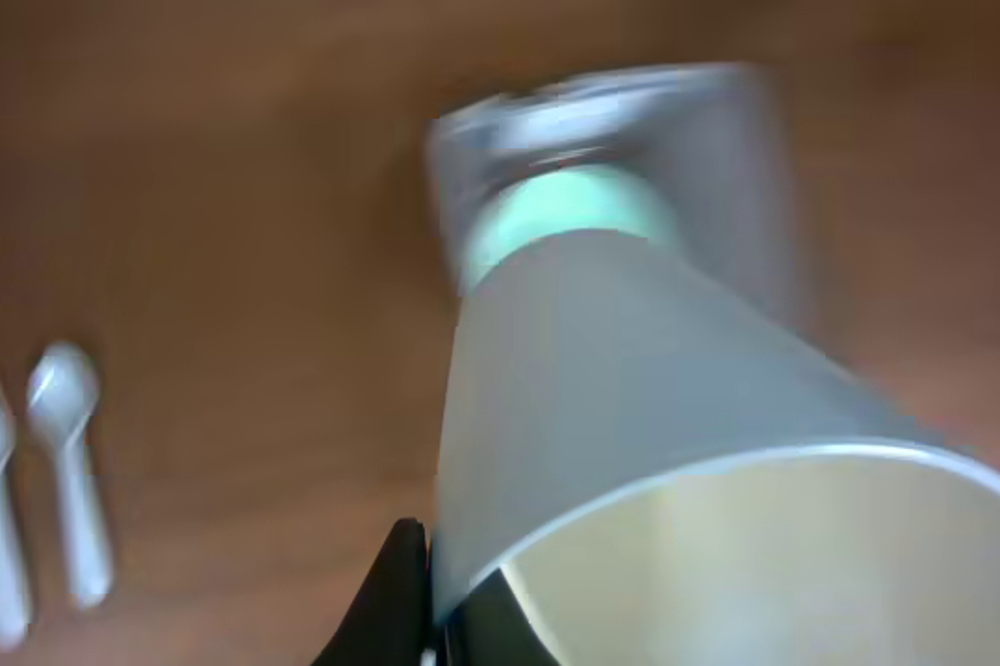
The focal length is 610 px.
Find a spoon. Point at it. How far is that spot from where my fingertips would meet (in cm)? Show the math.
Where the fingertips would meet: pixel (436, 549), depth: about 9.5 cm
Spoon: pixel (62, 383), depth: about 38.2 cm
Ahead = object depth - fingertip depth = 38.2 - 9.5 = 28.7 cm
Right of the fingertips: about -24.2 cm
Down from the fingertips: about -0.4 cm
Straight-line distance = sqrt(ahead^2 + right^2 + down^2) = sqrt(28.7^2 + (-24.2)^2 + (-0.4)^2) = 37.5 cm
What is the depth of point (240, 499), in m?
0.397
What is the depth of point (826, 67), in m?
0.452
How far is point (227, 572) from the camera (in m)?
0.395
